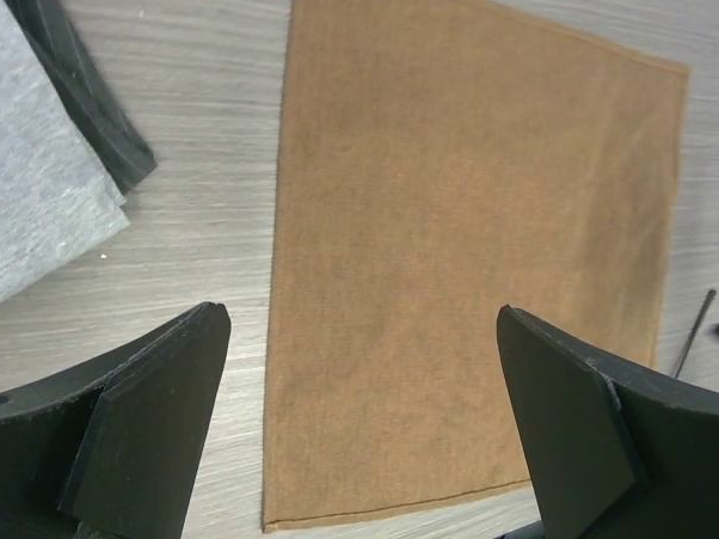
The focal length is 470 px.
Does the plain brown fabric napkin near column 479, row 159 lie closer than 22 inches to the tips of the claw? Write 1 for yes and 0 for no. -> 1
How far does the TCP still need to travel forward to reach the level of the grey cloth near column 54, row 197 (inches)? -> 4.3 inches
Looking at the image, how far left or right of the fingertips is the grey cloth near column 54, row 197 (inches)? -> Left 6.8 inches
